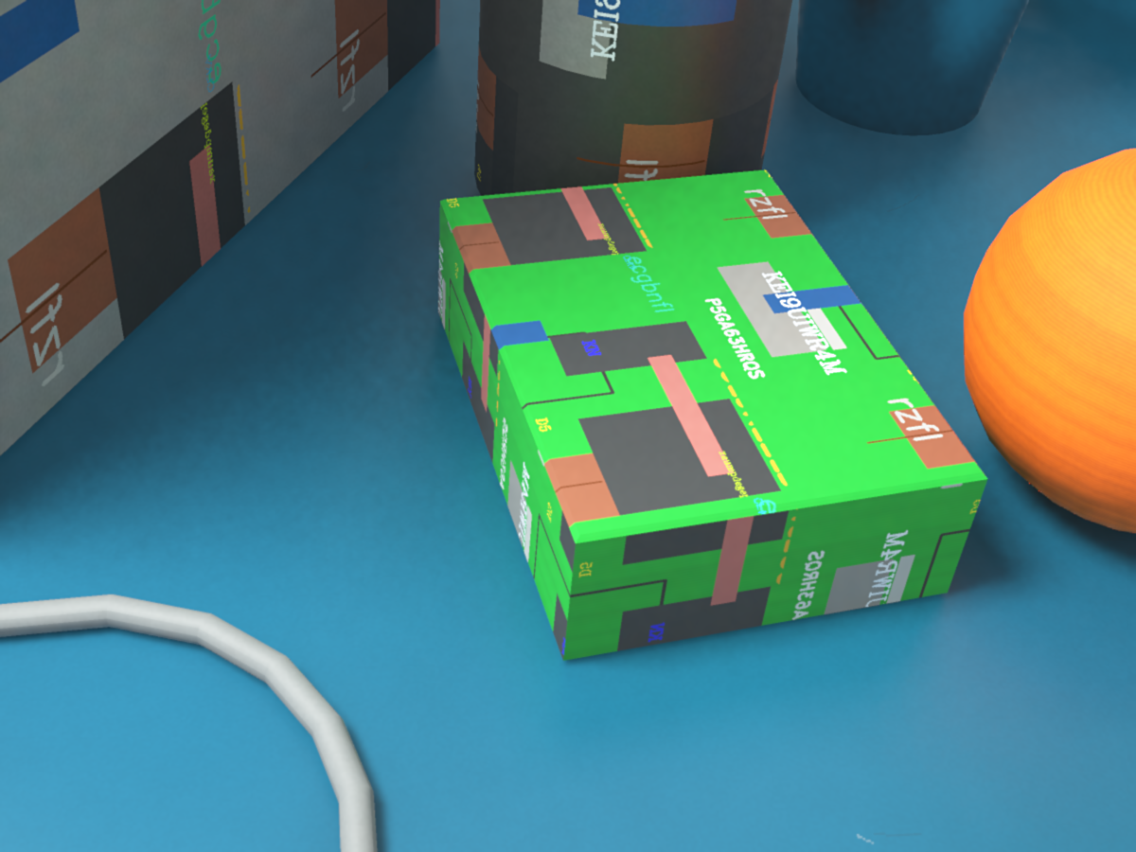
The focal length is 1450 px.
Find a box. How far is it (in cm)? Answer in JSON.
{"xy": [694, 412], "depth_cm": 22.8}
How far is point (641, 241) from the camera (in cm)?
26.3
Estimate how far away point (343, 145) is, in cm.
33.4
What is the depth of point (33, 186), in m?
0.234
